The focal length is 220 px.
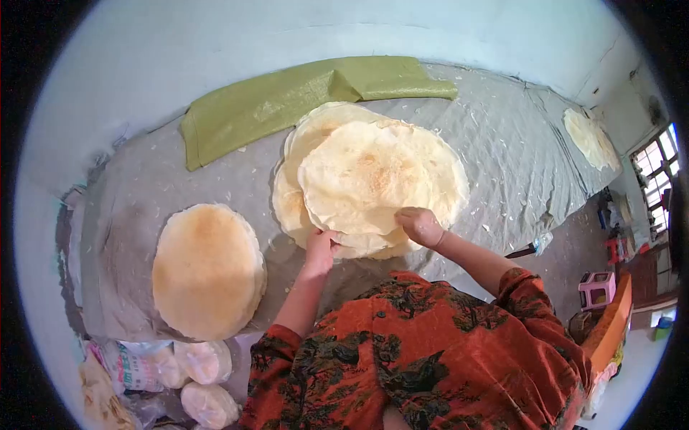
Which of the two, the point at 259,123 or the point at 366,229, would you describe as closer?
the point at 366,229

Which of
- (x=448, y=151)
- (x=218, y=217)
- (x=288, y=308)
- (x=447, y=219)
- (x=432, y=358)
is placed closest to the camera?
(x=432, y=358)

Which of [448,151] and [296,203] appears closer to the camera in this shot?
[296,203]

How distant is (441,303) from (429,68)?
1.036 meters

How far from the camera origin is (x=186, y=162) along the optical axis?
59.1cm

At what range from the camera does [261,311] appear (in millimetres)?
509

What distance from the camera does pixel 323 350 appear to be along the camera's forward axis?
26.5cm

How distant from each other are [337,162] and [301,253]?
0.878 ft

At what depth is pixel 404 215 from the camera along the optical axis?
506 millimetres

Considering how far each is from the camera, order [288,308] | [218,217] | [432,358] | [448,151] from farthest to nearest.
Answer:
[448,151], [218,217], [288,308], [432,358]

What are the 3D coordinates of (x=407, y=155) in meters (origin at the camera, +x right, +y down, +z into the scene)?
(0.171, -0.214, 0.629)

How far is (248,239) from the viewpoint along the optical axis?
0.505 m

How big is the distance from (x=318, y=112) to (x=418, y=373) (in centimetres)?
74.4

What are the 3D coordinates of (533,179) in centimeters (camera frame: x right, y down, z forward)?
(78.1, -20.1, 69.3)

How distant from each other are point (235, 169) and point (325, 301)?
48.4 centimetres

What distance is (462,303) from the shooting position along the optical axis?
0.281m

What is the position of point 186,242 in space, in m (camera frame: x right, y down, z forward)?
(-0.430, 0.042, 0.461)

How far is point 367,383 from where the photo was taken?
0.596ft

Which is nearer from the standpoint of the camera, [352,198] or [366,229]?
[366,229]

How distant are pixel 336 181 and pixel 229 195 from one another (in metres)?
0.329

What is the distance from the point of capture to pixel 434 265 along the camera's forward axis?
1.891 ft

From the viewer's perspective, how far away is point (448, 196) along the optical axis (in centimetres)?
60.8

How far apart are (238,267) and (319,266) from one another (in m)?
0.202
